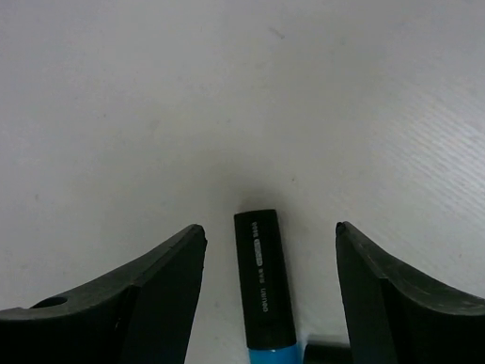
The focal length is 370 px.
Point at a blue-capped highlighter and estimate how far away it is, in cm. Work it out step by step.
Location: (273, 349)
Opposite edges: (244, 312), (290, 305)
Span in the image = sqrt((290 - 244)^2 + (312 - 305)^2) = 47 px
True span ≈ 2.5 cm
Distance = focal length * true span / span in the image = 370 * 2.5 / 47 = 19.7 cm
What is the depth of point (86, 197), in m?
0.228
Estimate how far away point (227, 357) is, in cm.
21.4
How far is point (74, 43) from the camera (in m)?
0.227
